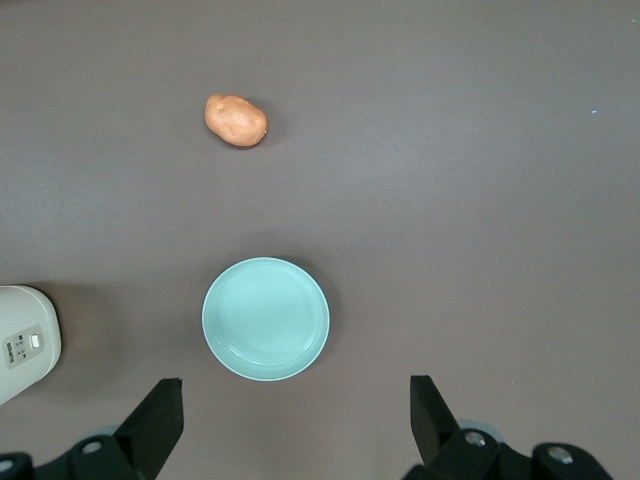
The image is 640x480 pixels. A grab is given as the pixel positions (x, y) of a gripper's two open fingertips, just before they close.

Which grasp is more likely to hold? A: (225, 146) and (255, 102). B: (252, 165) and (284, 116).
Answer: A

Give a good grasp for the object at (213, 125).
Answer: [[222, 146], [251, 97]]

